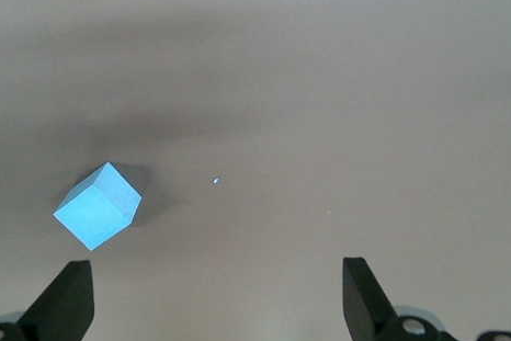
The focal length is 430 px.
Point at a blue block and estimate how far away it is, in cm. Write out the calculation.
Location: (101, 205)
Edges: (74, 233), (126, 181)
Apparent size = √((126 - 74)² + (233 - 181)²) = 74 px
Physical size ≈ 8.0 cm
Depth = focal length × physical size / apparent size = 430 × 8.0 / 74 = 46.5 cm
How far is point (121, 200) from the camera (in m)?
0.475
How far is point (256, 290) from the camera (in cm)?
56.2
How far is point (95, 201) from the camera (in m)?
0.453
